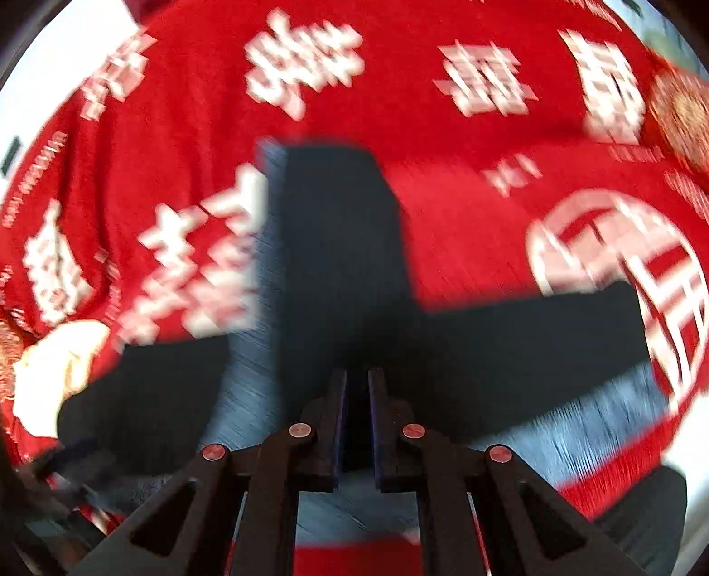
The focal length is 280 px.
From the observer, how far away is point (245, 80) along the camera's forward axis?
35.4 cm

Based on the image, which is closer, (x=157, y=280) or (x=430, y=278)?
(x=430, y=278)

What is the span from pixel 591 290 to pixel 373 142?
15.29 inches

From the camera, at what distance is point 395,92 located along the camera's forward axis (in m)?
0.395

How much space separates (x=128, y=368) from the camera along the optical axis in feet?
0.793

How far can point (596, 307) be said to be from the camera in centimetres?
18.0

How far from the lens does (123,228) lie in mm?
439

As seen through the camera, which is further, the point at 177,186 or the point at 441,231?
the point at 177,186

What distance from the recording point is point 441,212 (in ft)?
1.037

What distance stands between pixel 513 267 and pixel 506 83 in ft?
1.420

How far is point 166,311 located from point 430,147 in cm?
50.9

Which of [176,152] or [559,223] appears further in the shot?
[176,152]

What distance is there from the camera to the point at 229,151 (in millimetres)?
402

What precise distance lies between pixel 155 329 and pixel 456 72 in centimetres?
66.6

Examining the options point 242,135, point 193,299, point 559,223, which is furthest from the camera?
point 242,135

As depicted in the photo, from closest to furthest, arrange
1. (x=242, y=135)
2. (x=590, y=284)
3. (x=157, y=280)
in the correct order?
1. (x=590, y=284)
2. (x=242, y=135)
3. (x=157, y=280)

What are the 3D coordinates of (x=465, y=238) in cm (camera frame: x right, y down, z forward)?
(11.5, -5.3, 27.4)

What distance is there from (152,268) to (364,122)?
49.9 centimetres

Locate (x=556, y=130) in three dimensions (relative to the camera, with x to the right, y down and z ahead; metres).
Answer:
(0.433, -0.350, 0.418)

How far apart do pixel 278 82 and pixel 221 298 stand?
363 mm

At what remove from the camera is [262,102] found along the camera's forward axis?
0.375 metres

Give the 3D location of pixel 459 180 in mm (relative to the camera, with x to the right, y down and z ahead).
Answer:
(159, -166, 385)

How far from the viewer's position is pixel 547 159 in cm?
36.8
